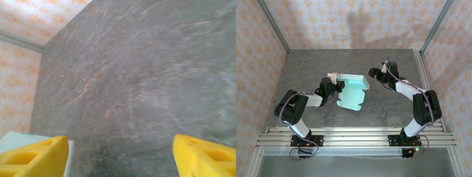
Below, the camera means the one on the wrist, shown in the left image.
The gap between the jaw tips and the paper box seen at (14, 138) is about 199mm.
